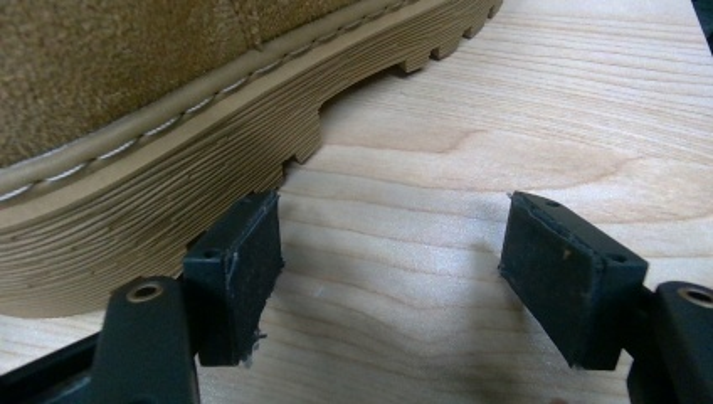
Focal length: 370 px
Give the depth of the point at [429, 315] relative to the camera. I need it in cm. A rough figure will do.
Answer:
Looks like 10 centimeters.
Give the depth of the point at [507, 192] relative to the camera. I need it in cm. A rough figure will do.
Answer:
Looks like 12 centimeters.
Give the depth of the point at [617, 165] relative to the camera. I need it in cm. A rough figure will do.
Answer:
Looks like 12 centimeters.
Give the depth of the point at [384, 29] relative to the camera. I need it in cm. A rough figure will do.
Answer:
Looks like 11 centimeters.
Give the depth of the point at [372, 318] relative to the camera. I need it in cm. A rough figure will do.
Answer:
Looks like 10 centimeters.
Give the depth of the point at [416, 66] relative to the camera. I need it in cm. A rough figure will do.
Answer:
Looks like 14 centimeters.
